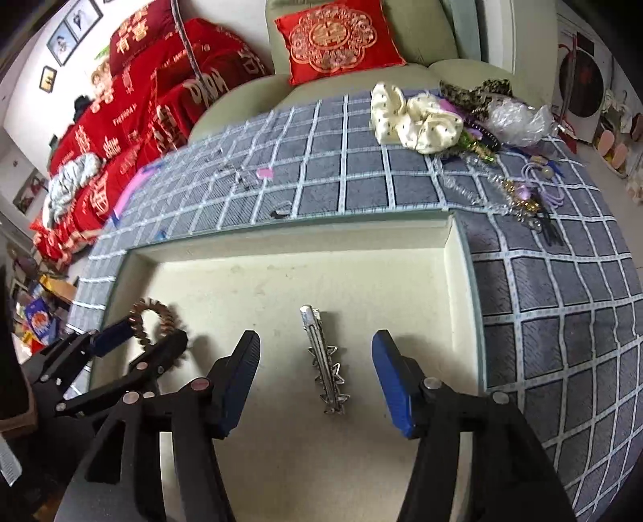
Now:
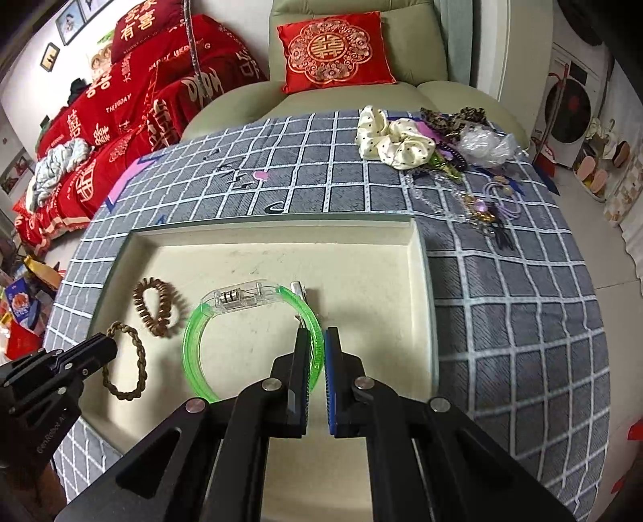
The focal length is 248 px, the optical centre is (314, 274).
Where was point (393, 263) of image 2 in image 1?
[429, 273]
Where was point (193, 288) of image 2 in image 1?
[194, 311]
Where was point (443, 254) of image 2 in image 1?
[488, 257]
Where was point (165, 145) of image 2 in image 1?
[172, 151]
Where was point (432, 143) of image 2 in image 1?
[459, 121]
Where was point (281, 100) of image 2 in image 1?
[288, 92]
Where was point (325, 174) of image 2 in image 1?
[338, 165]
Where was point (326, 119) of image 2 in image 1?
[335, 105]
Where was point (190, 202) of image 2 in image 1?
[191, 212]
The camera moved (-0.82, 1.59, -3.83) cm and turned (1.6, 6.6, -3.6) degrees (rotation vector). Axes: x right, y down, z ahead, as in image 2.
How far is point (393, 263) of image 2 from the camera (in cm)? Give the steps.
In image 1: (429, 273)
Lens distortion: too large to triangulate
Depth by eye ≈ 18.8 cm
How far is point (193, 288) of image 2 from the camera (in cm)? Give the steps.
In image 1: (194, 311)
Lens distortion: too large to triangulate
Depth by eye ≈ 20.2 cm
